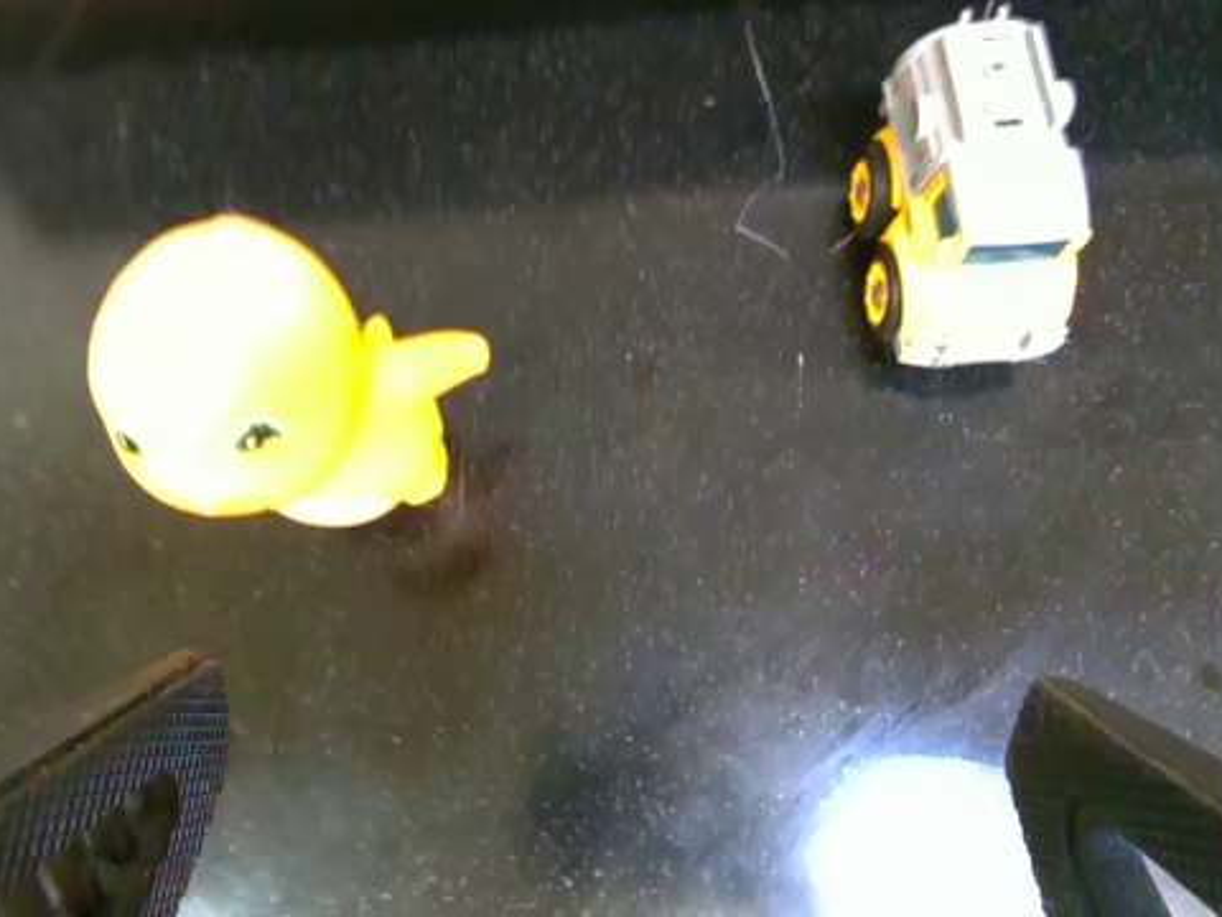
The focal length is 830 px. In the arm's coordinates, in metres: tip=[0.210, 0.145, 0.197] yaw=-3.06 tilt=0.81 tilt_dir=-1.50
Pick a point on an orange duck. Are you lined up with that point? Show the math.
Orange duck: pixel (268, 370)
Spot straight below the gripper: (607, 755)
Offset right in the picture: about -0.075 m
Offset up in the picture: about 0.078 m
Picture right, in the arm's axes = (cos(yaw), sin(yaw)) = (cos(-3.06), sin(-3.06)) = (-0.997, -0.082)
Picture up, in the arm's axes = (-sin(yaw), cos(yaw)) = (0.082, -0.997)
Move = offset right * picture right + offset up * picture up = -0.075 * (-0.997, -0.082) + 0.078 * (0.082, -0.997) = (0.081, -0.072) m
New position = tip + move = (0.210, 0.145) + (0.081, -0.072) = (0.291, 0.073) m
Distance to move = sqrt(0.081^2 + (-0.072)^2) = 0.108 m
Lined up (within 0.02 m)? 0.108 >= 0.02, so no
